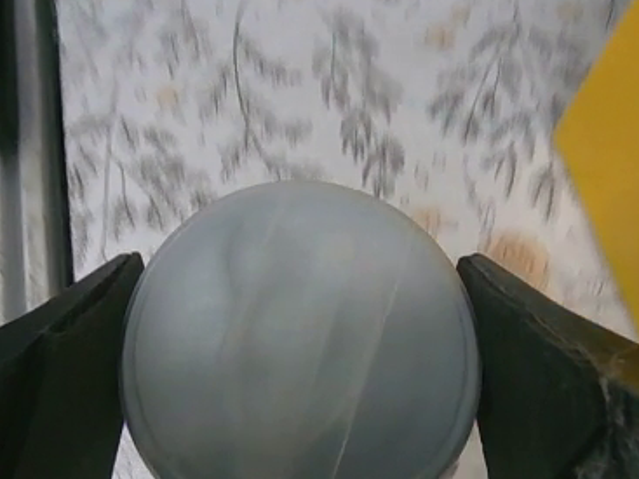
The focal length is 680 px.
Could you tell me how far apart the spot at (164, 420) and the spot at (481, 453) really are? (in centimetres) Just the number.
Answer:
17.3
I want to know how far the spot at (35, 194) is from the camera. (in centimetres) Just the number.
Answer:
29.6
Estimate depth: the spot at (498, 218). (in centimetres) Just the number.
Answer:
29.3
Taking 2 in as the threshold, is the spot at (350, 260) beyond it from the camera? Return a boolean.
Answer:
True
